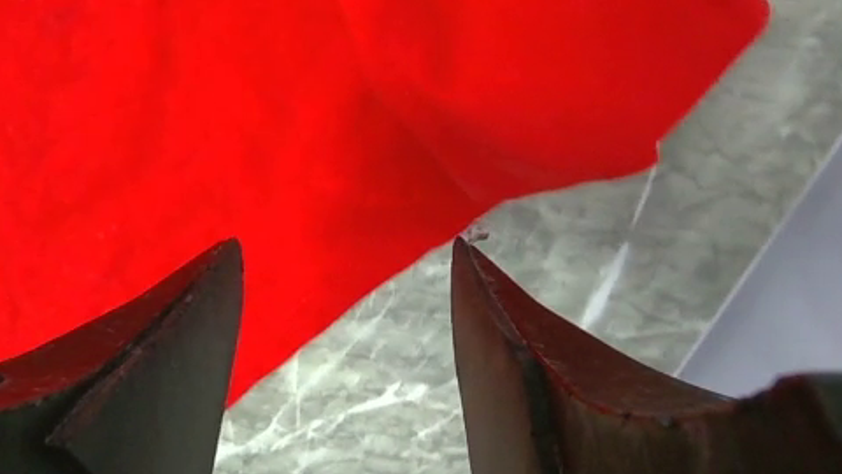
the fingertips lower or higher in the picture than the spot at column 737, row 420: higher
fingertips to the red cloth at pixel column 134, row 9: 80 millimetres
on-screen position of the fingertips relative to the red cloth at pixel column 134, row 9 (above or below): below
